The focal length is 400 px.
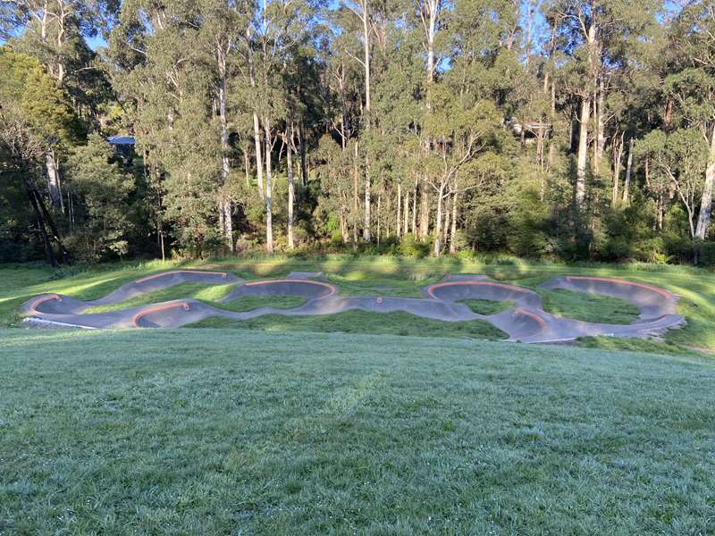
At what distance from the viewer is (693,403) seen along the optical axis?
4969 millimetres

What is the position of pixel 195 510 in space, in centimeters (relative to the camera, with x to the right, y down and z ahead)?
(-103, 155, 254)

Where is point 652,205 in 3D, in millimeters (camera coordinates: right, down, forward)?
(23233, -4956, 31359)

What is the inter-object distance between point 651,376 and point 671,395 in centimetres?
152

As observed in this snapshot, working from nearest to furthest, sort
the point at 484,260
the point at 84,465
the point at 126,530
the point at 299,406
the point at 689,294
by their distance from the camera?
the point at 126,530, the point at 84,465, the point at 299,406, the point at 689,294, the point at 484,260

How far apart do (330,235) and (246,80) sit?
14.0 metres

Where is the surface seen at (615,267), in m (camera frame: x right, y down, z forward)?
(15.85, -0.03, 24.52)

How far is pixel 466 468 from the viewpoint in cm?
311

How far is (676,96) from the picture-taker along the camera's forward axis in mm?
28281

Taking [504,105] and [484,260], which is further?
[504,105]

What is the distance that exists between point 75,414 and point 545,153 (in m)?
40.6

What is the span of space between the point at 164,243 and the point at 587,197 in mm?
33501

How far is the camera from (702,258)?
2553 cm

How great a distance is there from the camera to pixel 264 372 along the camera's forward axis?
19.6ft

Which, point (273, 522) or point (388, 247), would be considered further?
point (388, 247)

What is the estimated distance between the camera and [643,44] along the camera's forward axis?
27.4m

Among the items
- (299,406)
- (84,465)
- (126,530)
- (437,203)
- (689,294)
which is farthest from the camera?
(437,203)

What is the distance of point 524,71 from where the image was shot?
105 ft

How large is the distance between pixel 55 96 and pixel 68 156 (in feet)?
16.2

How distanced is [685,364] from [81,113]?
167 feet

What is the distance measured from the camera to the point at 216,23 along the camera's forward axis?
2770 cm

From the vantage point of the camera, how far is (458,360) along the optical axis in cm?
760

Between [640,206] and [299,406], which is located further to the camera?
[640,206]
